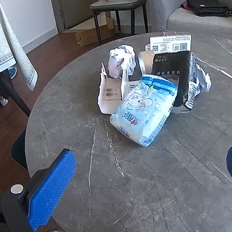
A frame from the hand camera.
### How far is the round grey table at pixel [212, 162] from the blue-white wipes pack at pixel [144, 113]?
The direct distance between the round grey table at pixel [212, 162] and the blue-white wipes pack at pixel [144, 113] works out to 8.9 cm.

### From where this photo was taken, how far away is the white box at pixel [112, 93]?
In this image, the depth of the white box at pixel [112, 93] is roughly 26.9 cm.

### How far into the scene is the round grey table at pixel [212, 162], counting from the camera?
From where the picture was taken, the round grey table at pixel [212, 162] is about 17.0 cm away.

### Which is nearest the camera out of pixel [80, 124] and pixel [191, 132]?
Of pixel [191, 132] and pixel [80, 124], the one nearer the lens is pixel [191, 132].

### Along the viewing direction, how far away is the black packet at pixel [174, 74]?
In this image, the depth of the black packet at pixel [174, 74] is roughly 20.8 cm.

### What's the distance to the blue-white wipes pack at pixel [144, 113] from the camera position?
The distance between the lens and the blue-white wipes pack at pixel [144, 113] is 19.5 cm.

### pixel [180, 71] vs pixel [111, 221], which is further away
Of pixel [180, 71] and pixel [111, 221], the one with the larger depth is pixel [180, 71].

